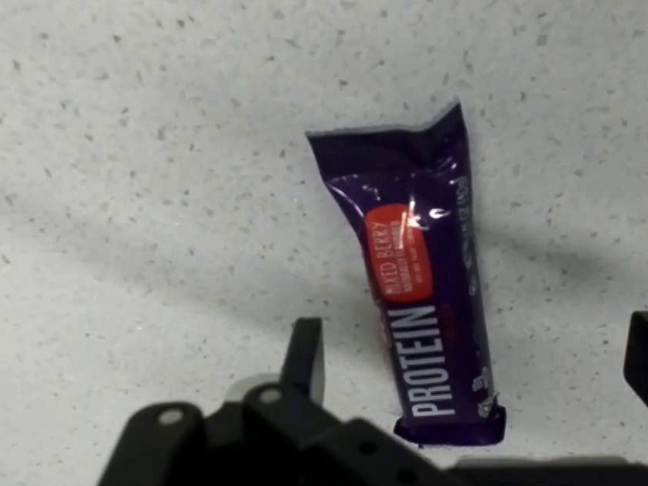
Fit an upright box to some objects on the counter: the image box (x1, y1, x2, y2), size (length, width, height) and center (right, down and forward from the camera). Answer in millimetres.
- purple protein bar: [309, 104, 506, 446], [136, 46, 18], [37, 21, 205] mm

